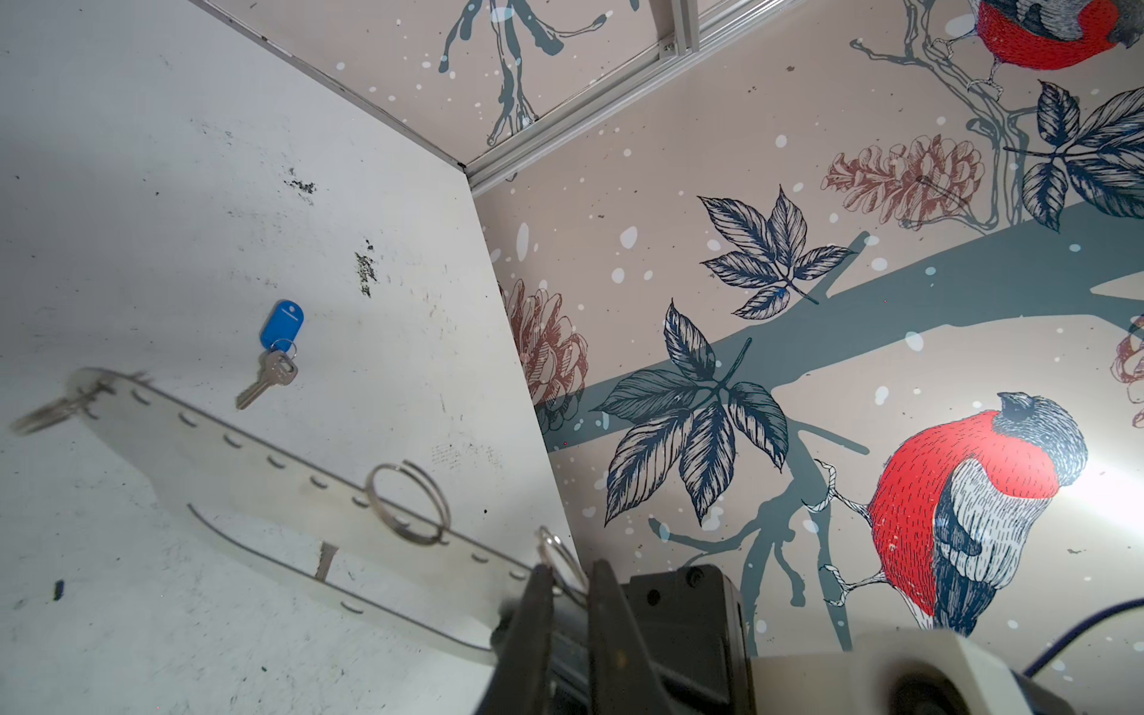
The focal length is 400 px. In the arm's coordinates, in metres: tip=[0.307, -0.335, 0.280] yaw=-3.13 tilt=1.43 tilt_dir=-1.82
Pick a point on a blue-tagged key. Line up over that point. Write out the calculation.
Blue-tagged key: at (273, 365)
Where the gripper would land: (42, 698)
Offset right in the picture ≈ -0.002 m
Offset up in the picture ≈ 0.189 m
Picture right, in the arm's axes = (cos(yaw), sin(yaw)) = (cos(-3.13), sin(-3.13)) = (-1.000, -0.012)
Picture up, in the arm's axes = (-sin(yaw), cos(yaw)) = (0.012, -1.000)
Move = offset right × picture right + offset up × picture up = -0.002 × (-1.000, -0.012) + 0.189 × (0.012, -1.000) = (0.004, -0.189) m
Target = tip + move = (0.307, -0.335) + (0.004, -0.189) = (0.311, -0.524) m
Length of the move = √(0.004² + (-0.189)²) = 0.189 m
Lined up before moving (within 0.02 m)? 0.189 ≥ 0.02, so no
